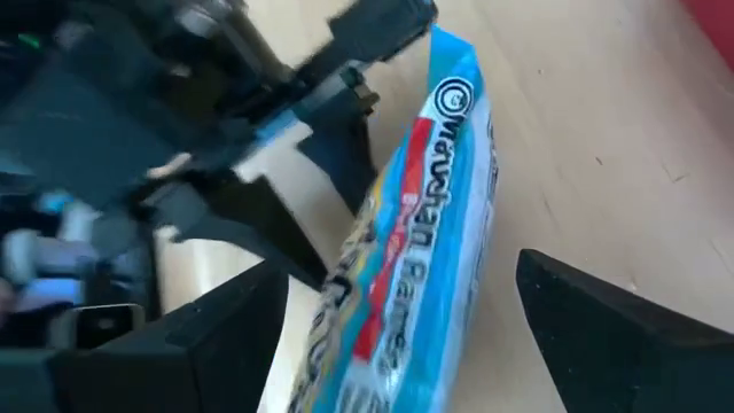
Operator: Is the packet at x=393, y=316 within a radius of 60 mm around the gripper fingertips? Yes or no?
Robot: yes
